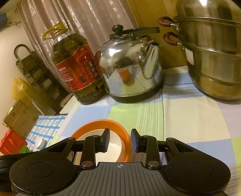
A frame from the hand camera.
Question: What margin of depth does point (51, 110) have over point (174, 69)? Use inches. Leave out the unit.
Answer: 57.2

Question: What is the Euclidean distance between point (145, 18) and the orange bowl @ (97, 122)? Use inches. Leave out the unit.
Answer: 16.2

Question: Give me the depth of point (72, 20). Use inches. Leave out the unit.
Answer: 43.9

Question: What's the depth of point (110, 11) in this frame? Use inches. Leave out the unit.
Answer: 40.1

Question: From this vantage point, how far off is the orange bowl @ (97, 122)? Use inches. Leave out the unit.
Answer: 9.9

Question: From the camera's point of view, which is nearer: point (174, 69) or point (145, 18)?
Answer: point (145, 18)

Question: What's the camera depth reading for point (163, 19)? Use inches. Leave out the unit.
Answer: 10.7

Question: How far is point (174, 69) from point (72, 20)? Use inches. Leave out the unit.
Answer: 57.6

